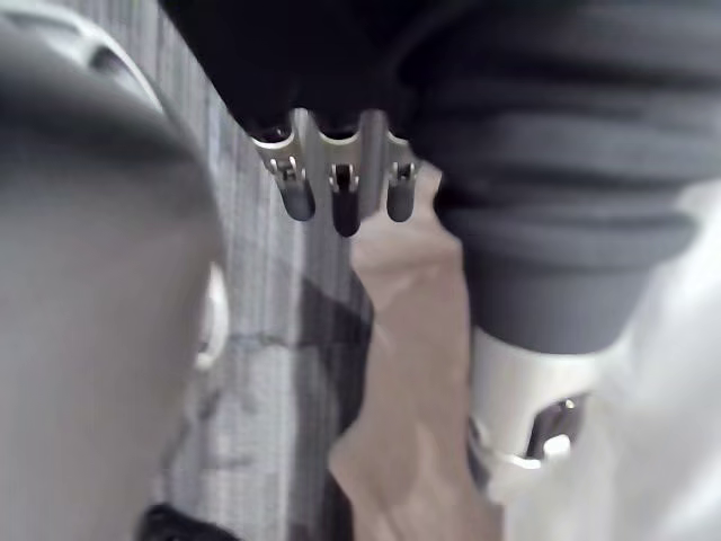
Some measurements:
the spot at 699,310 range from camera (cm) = 10.7
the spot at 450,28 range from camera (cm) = 5.0
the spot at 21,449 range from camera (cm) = 7.7
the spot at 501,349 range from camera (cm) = 7.2
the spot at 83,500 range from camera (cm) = 9.7
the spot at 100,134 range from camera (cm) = 12.1
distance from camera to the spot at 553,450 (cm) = 7.9
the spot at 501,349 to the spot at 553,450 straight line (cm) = 2.9
